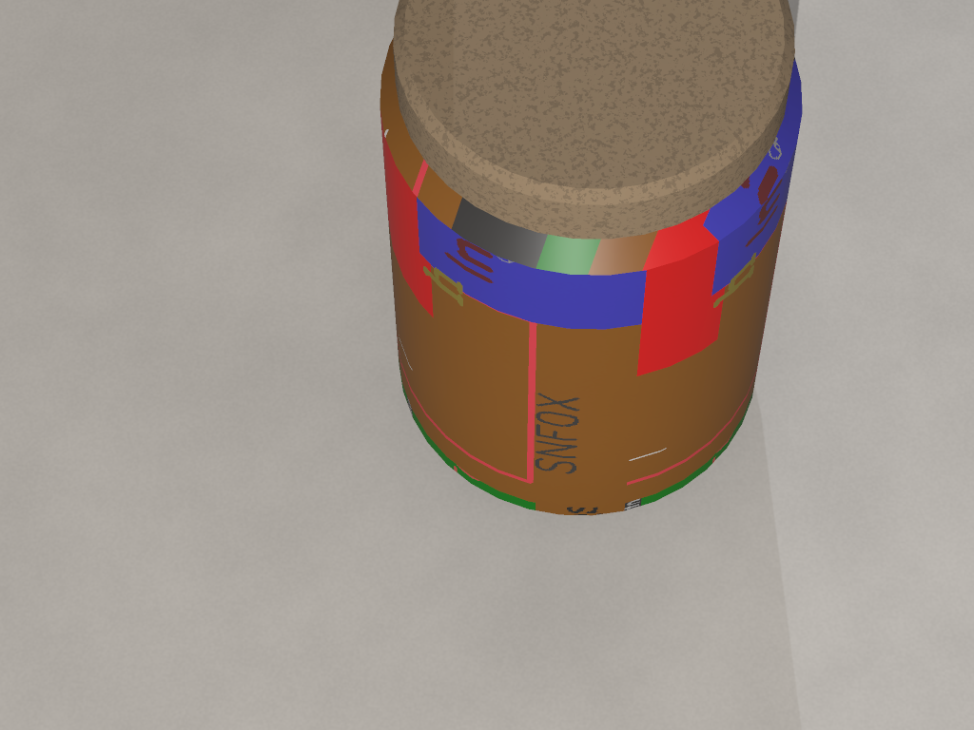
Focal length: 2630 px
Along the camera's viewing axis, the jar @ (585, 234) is forty-five centimetres out.
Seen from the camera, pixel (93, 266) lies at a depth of fifty-eight centimetres.
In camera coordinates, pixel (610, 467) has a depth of fifty-two centimetres.
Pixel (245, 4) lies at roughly sixty-one centimetres from the camera.
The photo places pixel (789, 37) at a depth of forty-six centimetres.
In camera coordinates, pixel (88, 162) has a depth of fifty-nine centimetres.
